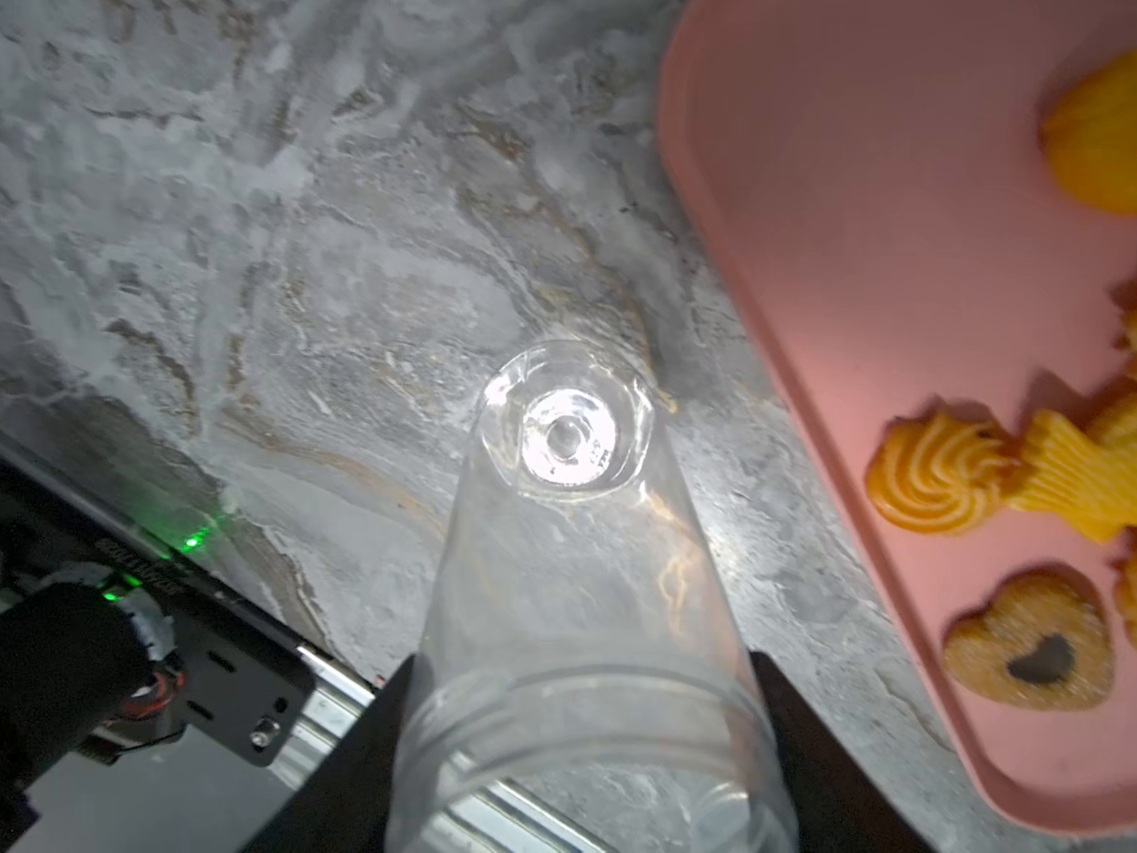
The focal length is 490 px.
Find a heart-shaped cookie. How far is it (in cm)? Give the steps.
Location: (1027, 653)
Endpoints: (1028, 573), (1028, 708)
Span in the image = 708 - 573 = 135 px
True span ≈ 4.7 cm
Distance = focal length · true span / span in the image = 490 · 4.7 / 135 = 17.1 cm
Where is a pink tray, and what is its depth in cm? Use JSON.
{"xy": [920, 275], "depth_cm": 14.6}
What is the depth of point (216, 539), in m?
0.232
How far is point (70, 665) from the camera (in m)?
0.208
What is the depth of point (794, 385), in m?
0.159
